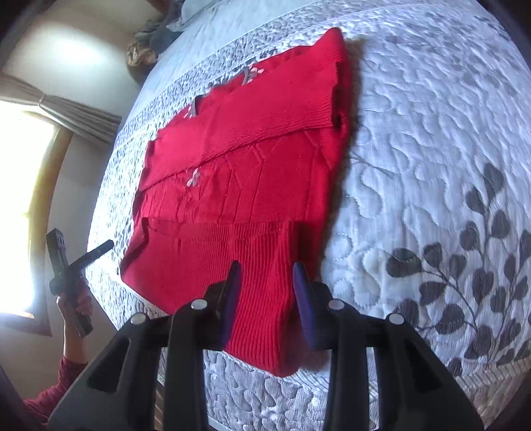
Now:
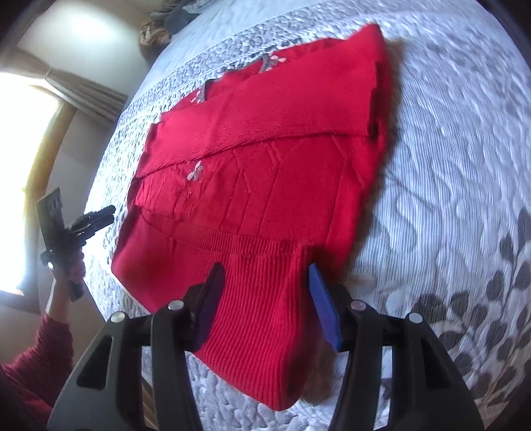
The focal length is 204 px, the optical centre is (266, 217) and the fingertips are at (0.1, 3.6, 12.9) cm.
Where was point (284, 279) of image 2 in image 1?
[274, 252]
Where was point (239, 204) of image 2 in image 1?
[233, 199]
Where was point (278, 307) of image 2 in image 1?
[271, 275]
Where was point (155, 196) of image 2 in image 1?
[159, 205]
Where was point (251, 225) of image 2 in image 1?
[244, 214]
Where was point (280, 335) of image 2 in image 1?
[275, 299]
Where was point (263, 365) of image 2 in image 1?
[262, 330]
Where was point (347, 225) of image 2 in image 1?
[322, 200]
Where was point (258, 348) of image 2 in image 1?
[256, 315]
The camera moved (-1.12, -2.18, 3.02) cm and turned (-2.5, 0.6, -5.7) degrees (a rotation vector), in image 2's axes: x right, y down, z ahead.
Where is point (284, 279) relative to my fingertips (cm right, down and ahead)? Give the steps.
In image 1: (274, 252)
Lens distortion: small
With the camera's turn undone = (274, 252) rotated by (2.5, -0.6, 5.7) degrees = (269, 243)
Shift in y = 243 - 279 = -36 px
Pixels from centre = 243 - 217 = 26 px
Depth = (focal length × move down - pixels from centre × move ahead) / shift = (204 × (-2.18) - 26 × 3.02) / (-36) = (-444.72 - 78.52) / (-36) = -523.24 / (-36) = 14.5 cm
Right of the camera ≈ 1.4 cm
Down from the camera ≈ 4.6 cm
From the fingertips = (right, down, depth) - fingertips = (1.4, 4.6, 14.5) - (0.1, 3.6, 12.9) = (1.3, 1.0, 1.6) cm
Would the fingertips close on that exact spot? maybe
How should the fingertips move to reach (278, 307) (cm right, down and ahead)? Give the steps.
In image 1: (271, 275)
Lens distortion: too large to triangulate
Estimated depth ≈ 13.5 cm
Right of the camera ≈ 0.9 cm
Down from the camera ≈ 6.4 cm
From the fingertips = (right, down, depth) - fingertips = (0.9, 6.4, 13.5) - (0.1, 3.6, 12.9) = (0.8, 2.8, 0.6) cm
Would the fingertips close on that exact spot? no
